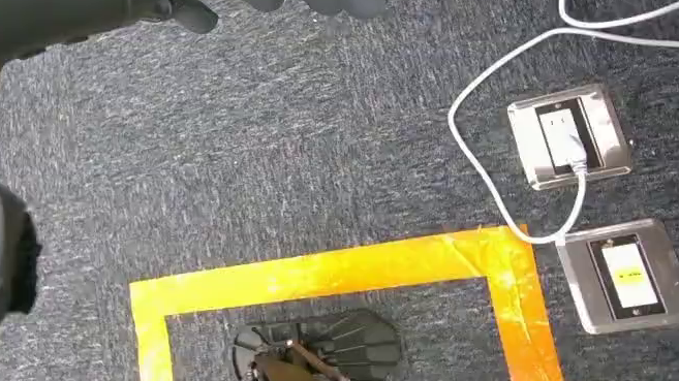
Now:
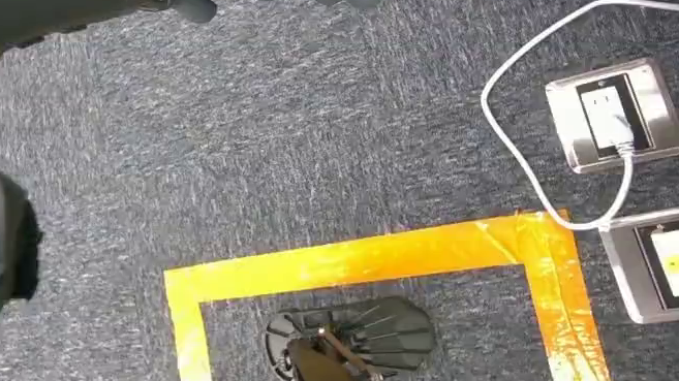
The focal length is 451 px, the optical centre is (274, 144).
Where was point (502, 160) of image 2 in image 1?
[467, 176]
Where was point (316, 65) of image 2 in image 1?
[292, 80]
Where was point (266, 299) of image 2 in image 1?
[233, 312]
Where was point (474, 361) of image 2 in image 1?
[439, 374]
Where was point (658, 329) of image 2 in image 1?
[609, 340]
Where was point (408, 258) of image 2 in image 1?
[376, 271]
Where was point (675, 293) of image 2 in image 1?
[623, 305]
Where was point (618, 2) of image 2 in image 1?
[572, 32]
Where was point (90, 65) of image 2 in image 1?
[63, 72]
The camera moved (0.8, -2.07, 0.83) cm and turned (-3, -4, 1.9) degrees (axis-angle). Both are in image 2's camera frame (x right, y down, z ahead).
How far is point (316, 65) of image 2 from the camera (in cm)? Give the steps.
Same point in image 1: (292, 80)
Lens distortion: small
With the camera's turn undone = (292, 80) rotated by (3, 4, -1.9) degrees = (321, 54)
Shift in y = 54 − 65 = -11 px
Pixels from centre = 54 − 144 = -90 px
Depth = (focal length × move down − pixels from centre × move ahead) / shift = (451 × (-2.07) − (-90) × 0.83) / (-11) = (-933.57 − (-74.7)) / (-11) = -858.87 / (-11) = 78.1 cm
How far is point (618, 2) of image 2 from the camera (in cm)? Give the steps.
Same point in image 1: (572, 32)
Lens distortion: small
With the camera's turn undone = (572, 32) rotated by (3, 4, -1.9) degrees = (620, -11)
Shift in y = -11 − 2 = -13 px
Pixels from centre = -11 − 144 = -155 px
Depth = (focal length × move down − pixels from centre × move ahead) / shift = (451 × (-2.07) − (-155) × 0.83) / (-13) = (-933.57 − (-128.65)) / (-13) = -804.92 / (-13) = 61.9 cm
